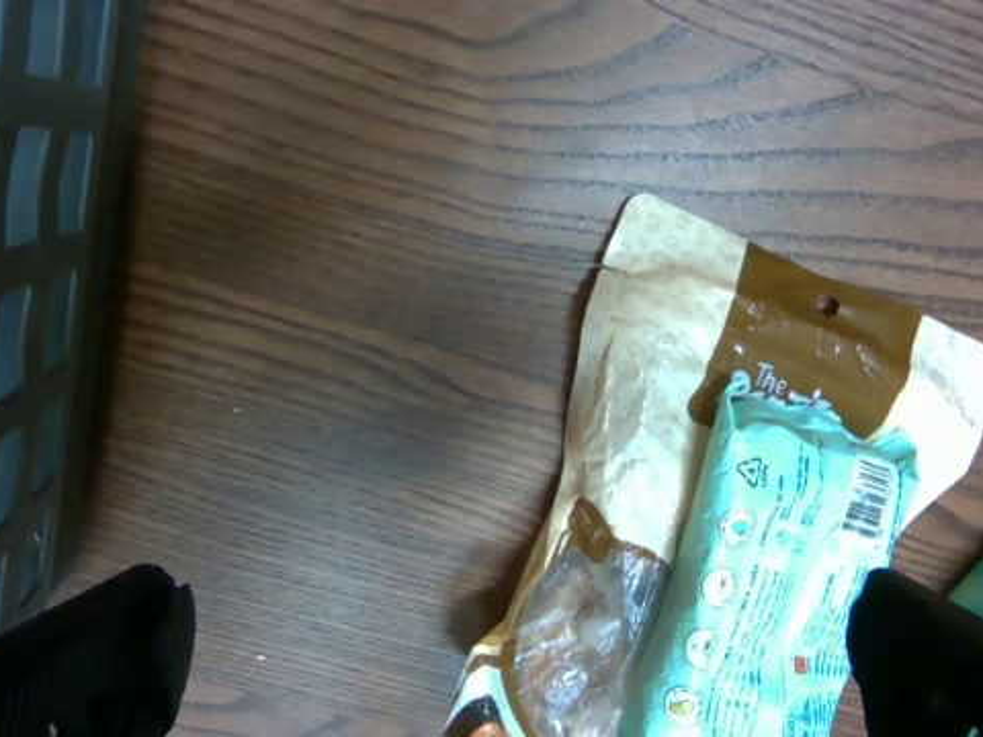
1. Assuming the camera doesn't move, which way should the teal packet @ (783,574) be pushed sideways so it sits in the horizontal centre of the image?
Left.
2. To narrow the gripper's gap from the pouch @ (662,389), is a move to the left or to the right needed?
Right.
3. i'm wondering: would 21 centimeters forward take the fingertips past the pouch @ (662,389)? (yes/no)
Yes.
